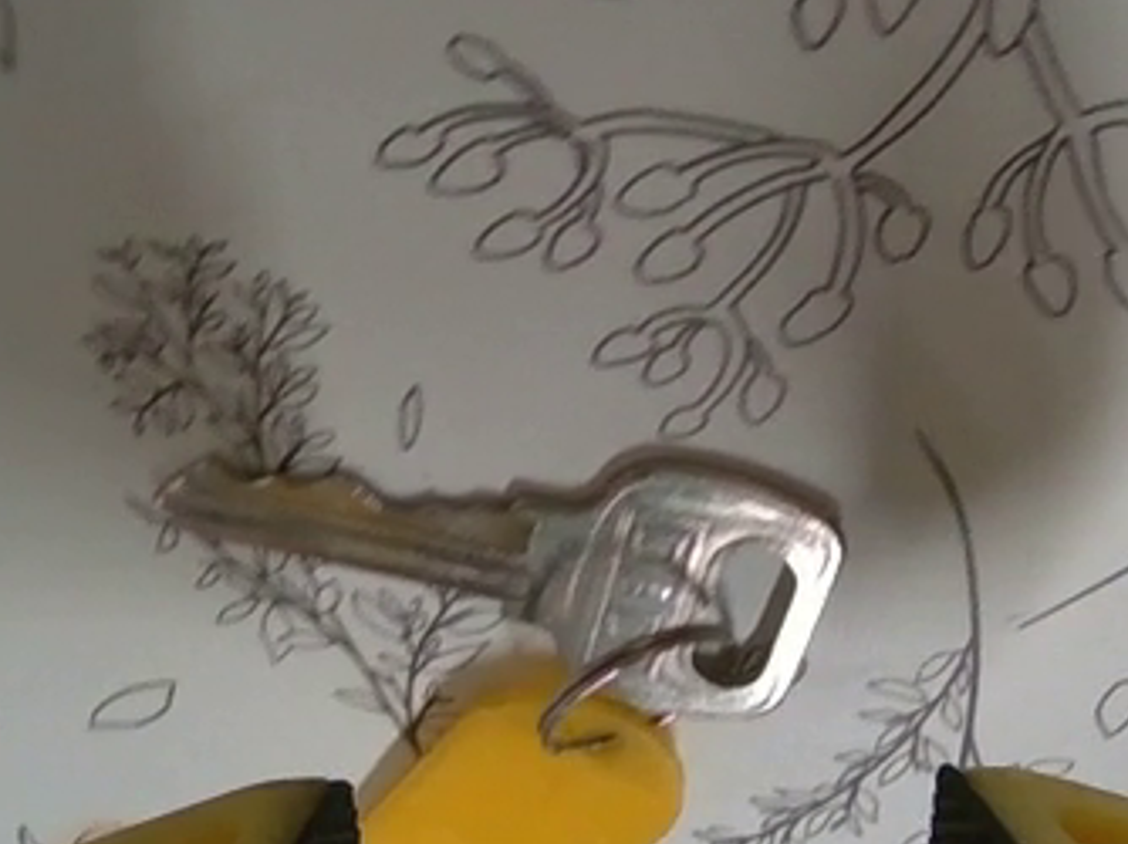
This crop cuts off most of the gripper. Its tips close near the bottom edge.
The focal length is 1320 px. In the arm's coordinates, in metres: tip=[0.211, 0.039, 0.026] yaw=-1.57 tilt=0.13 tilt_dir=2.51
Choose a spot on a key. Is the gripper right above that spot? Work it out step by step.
Key: at (673, 551)
Going straight down, the gripper lands at: (661, 642)
Gap right in the picture ≈ 0.001 m
Gap up in the picture ≈ 0.009 m
Picture right, in the arm's axes = (cos(yaw), sin(yaw)) = (cos(-1.57), sin(-1.57)) = (0.001, -1.000)
Picture up, in the arm's axes = (-sin(yaw), cos(yaw)) = (1.000, 0.001)
Move = gap right × picture right + gap up × picture up = 0.001 × (0.001, -1.000) + 0.009 × (1.000, 0.001) = (0.009, -0.001) m
New position = tip + move = (0.211, 0.039) + (0.009, -0.001) = (0.220, 0.038) m
Distance to move = √(0.009² + (-0.001)²) = 0.009 m
Lined up (within 0.02 m)? 0.009 < 0.02, so yes
